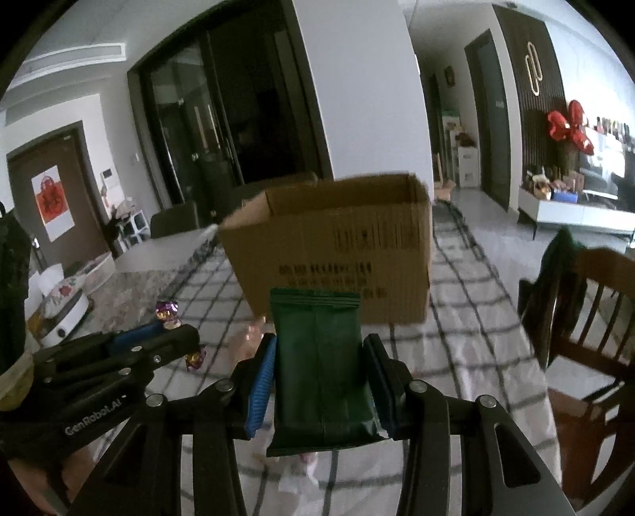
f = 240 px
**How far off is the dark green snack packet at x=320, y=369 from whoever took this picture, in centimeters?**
10.4 centimeters.

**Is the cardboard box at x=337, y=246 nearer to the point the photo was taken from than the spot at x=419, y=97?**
Yes.

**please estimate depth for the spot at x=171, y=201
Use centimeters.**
182.9 centimeters.

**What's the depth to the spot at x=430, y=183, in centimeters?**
127.2 centimeters.

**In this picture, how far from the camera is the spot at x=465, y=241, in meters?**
0.406 meters.

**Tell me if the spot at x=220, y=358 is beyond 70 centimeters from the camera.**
No.

